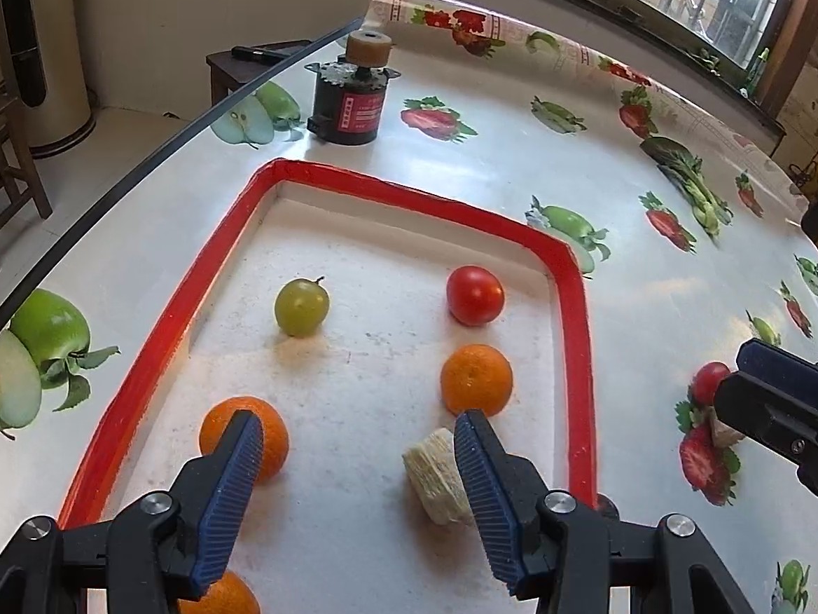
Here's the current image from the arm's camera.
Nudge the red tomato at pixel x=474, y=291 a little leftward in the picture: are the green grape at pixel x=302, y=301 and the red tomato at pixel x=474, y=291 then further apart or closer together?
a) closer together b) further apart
a
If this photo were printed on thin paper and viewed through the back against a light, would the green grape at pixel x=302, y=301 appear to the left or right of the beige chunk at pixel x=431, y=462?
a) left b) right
b
